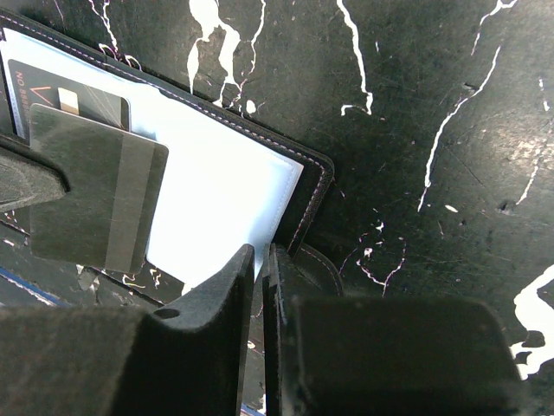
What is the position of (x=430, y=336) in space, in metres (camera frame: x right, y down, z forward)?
(0.015, 0.012, 0.033)

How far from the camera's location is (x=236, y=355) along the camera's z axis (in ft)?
0.325

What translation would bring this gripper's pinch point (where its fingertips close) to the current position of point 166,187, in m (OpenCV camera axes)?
(-0.043, -0.028, 0.007)

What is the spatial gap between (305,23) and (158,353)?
0.332ft

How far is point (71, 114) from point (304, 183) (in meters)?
0.101

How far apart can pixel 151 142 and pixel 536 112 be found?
13.5 centimetres

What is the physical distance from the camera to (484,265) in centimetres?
12.2

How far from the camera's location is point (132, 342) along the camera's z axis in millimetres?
33

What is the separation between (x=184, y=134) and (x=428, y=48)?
93 mm

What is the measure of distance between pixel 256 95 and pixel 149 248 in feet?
0.353

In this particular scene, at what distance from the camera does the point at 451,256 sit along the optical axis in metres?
0.125

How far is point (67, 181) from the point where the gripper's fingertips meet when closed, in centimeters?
9.3

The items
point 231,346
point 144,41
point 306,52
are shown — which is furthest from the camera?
point 144,41

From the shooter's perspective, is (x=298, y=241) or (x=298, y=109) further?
(x=298, y=241)

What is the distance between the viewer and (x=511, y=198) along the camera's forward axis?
107 millimetres

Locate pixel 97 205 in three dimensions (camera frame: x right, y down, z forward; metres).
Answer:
(-0.087, -0.003, 0.163)

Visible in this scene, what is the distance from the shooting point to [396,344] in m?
0.032

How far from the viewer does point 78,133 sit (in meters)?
0.144

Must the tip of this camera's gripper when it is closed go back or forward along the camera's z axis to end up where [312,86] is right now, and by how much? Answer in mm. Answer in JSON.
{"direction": "back", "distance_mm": 36}

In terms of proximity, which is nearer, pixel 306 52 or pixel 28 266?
pixel 306 52

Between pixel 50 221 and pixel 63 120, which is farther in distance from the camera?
pixel 50 221

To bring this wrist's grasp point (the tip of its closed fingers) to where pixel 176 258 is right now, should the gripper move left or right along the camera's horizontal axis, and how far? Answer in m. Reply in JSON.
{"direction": "left", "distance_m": 0.046}

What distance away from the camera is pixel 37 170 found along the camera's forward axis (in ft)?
0.458

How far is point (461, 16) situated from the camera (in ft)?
0.293

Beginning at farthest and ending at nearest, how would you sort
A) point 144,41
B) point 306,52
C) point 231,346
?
point 144,41 → point 306,52 → point 231,346

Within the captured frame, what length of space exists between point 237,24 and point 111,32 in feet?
0.185

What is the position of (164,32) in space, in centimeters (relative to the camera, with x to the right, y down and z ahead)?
(-4.2, -6.6, 12.4)
